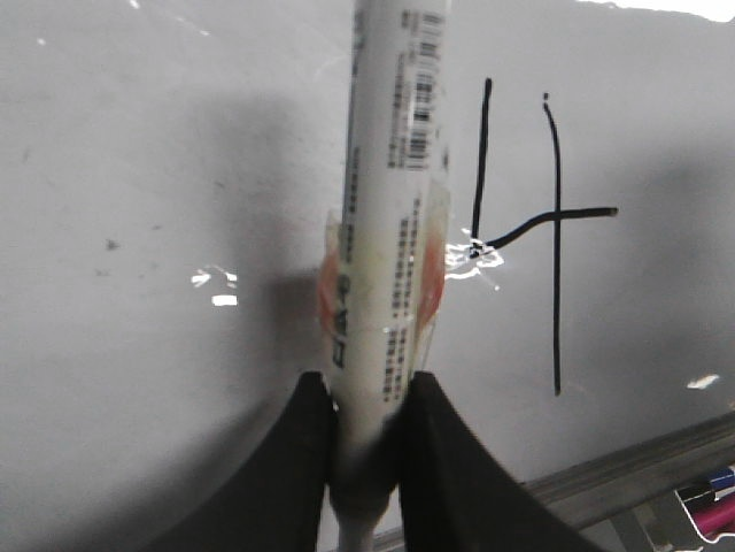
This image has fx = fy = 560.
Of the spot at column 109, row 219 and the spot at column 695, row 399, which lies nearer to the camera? The spot at column 109, row 219.
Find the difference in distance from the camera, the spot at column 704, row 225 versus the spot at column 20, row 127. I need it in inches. Roughly 4.2 in.
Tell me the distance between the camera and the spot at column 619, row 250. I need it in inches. Roughly 7.7 in.
